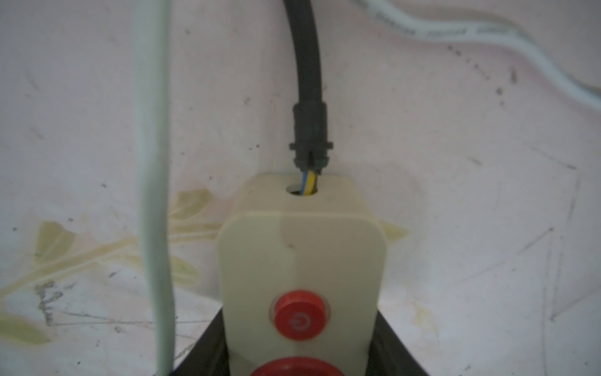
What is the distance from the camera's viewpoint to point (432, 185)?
0.087m

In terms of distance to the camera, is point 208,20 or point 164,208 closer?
point 208,20

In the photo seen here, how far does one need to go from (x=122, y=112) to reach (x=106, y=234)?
0.162 ft

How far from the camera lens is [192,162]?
0.261ft

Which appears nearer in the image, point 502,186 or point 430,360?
point 502,186

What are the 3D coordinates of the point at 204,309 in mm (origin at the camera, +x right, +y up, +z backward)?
(-45, -57, -102)

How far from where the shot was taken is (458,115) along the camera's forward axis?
0.078m

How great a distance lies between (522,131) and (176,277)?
154 millimetres

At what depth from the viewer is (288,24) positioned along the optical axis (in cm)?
6.6

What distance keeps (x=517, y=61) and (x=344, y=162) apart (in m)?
0.066

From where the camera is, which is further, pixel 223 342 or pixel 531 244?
pixel 531 244

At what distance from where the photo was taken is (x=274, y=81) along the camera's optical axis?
72 mm

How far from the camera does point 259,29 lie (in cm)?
6.6

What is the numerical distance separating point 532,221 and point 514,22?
0.079 meters

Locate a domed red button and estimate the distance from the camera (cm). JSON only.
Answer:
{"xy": [299, 315], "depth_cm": 6.6}

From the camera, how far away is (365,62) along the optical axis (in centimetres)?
7.1

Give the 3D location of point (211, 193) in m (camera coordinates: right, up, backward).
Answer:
(-0.035, -0.004, -0.084)

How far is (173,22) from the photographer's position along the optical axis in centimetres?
6.4
